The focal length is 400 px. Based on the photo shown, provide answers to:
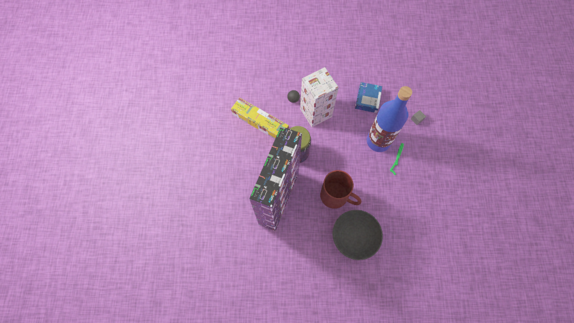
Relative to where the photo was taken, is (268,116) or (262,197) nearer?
(262,197)

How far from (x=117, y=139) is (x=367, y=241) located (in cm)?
81.0

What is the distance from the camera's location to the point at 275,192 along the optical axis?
878 millimetres

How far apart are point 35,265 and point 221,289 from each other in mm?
523

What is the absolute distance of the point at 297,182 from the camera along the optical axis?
119.6cm

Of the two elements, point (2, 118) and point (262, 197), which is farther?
point (2, 118)

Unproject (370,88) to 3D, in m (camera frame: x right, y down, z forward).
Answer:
(0.262, -0.228, 1.266)

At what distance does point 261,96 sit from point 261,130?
0.405ft

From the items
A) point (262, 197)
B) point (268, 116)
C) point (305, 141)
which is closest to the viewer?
point (262, 197)

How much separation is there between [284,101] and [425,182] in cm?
49.4

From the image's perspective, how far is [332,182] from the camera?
1189 millimetres

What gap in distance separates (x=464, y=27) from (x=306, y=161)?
730 millimetres

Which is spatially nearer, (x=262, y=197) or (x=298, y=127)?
(x=262, y=197)

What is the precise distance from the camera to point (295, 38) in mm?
1367

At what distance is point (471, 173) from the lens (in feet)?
3.953

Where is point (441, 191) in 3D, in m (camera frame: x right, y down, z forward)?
(0.452, 0.089, 1.186)

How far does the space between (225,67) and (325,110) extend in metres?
0.379

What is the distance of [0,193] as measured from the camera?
3.896ft

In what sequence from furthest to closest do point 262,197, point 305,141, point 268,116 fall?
point 268,116 → point 305,141 → point 262,197

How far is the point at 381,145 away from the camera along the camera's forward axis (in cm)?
117.6

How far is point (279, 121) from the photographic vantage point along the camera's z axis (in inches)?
47.98

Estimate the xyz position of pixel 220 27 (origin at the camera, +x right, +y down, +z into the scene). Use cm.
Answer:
(-22.9, -45.7, 138.2)

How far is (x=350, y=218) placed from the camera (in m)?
1.146
